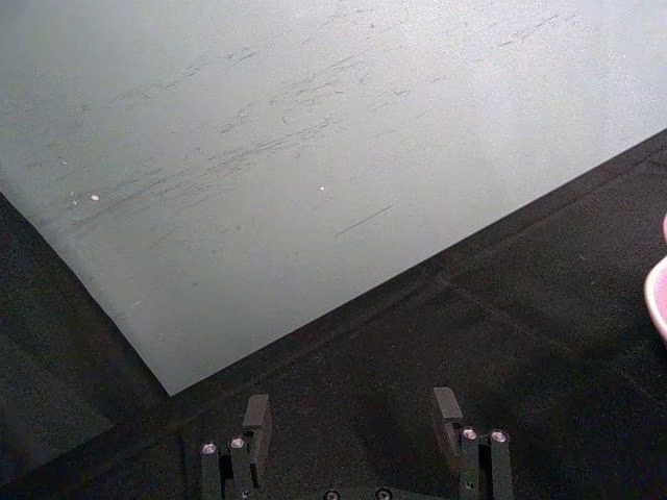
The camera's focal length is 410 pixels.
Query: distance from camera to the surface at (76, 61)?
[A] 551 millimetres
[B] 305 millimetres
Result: A
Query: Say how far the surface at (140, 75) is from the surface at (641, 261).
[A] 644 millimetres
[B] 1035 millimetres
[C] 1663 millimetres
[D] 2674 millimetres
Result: A
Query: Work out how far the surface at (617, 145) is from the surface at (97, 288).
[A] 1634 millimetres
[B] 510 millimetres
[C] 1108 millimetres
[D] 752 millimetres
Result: C
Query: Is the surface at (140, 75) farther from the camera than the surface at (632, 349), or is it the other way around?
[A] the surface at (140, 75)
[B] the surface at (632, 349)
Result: A
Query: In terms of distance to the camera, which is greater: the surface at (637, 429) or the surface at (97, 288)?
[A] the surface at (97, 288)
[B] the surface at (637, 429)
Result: A
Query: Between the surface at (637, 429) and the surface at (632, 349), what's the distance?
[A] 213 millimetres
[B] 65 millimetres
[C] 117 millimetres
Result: B
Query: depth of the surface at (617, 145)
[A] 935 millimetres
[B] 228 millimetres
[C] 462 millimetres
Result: A
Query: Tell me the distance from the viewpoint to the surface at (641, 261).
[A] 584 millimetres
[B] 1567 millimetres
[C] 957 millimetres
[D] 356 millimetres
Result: D
